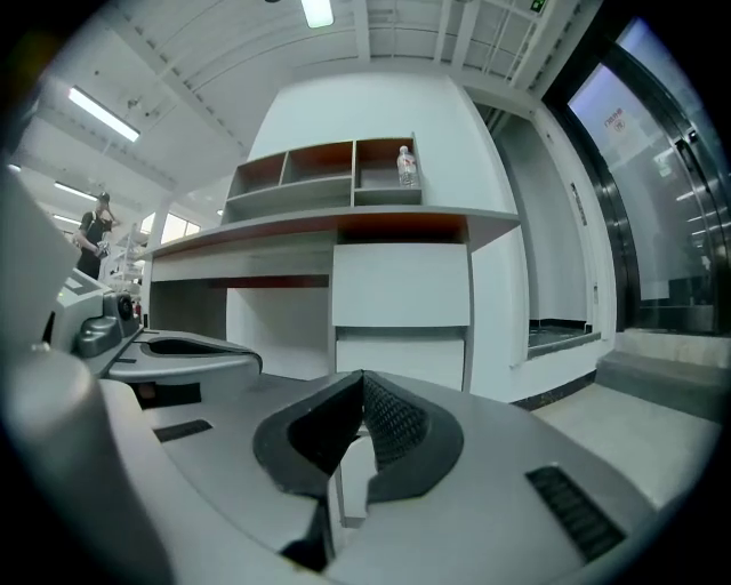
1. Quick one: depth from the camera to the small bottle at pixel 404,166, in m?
Approximately 0.570 metres
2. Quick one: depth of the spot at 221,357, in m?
Approximately 0.092 metres
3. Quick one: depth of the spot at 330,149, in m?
Approximately 0.637 metres
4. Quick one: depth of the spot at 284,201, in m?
Approximately 0.696 metres
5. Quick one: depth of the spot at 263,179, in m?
Approximately 0.767 metres
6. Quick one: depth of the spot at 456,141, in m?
Approximately 0.700 metres
